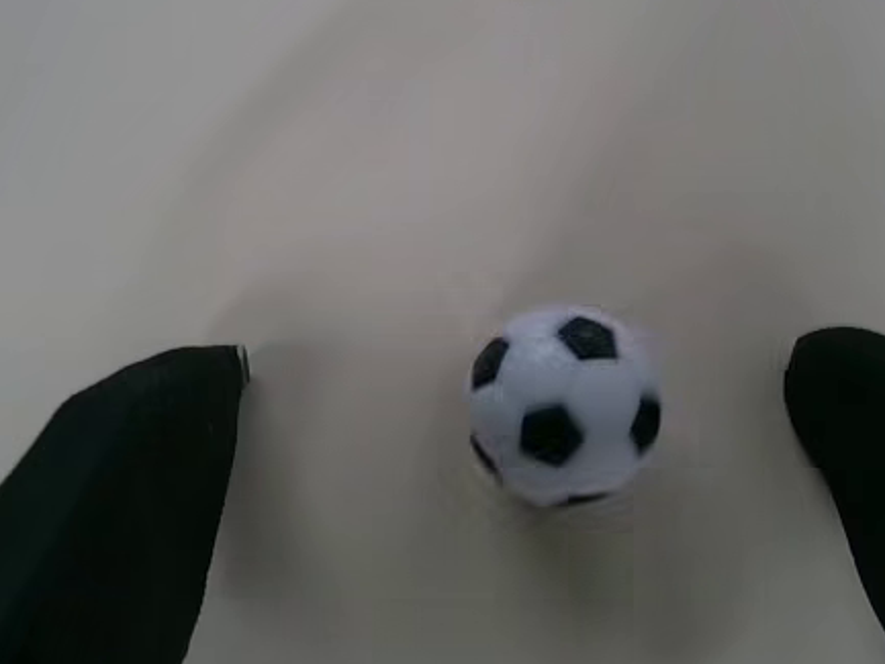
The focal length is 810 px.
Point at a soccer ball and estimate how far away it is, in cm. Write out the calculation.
Position in the image: (565, 385)
Edge pixels: (566, 307), (566, 503)
Size in pixels = 503 − 307 = 196 px
Actual size ≈ 2.2 cm
Depth = focal length × actual size / size in pixels = 810 × 2.2 / 196 = 9.1 cm
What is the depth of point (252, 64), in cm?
11.8
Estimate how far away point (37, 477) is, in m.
0.065
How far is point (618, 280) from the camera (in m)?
0.107
